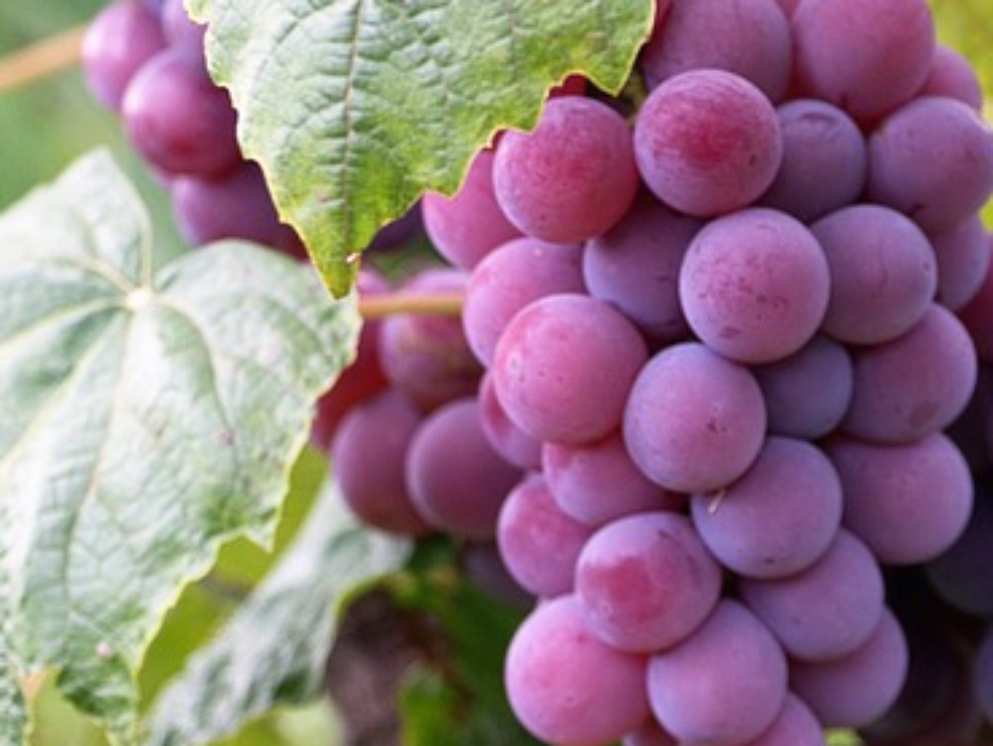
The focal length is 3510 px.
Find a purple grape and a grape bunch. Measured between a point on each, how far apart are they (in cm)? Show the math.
Purple grape: at (773, 513), depth: about 48.9 cm
Grape bunch: at (722, 375), depth: about 48.4 cm
Offset in the image plane: about 2.1 cm
Depth offset = 48.9 - 48.4 = 0.5 cm
Total distance = sqrt(offset in the image plane^2 + depth offset^2) = sqrt(2.1^2 + 0.5^2) = 2.2 cm
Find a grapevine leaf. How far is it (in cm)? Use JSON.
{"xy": [63, 472], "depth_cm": 51.2}
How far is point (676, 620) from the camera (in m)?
0.495
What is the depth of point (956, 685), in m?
0.549
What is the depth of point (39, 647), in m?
0.499
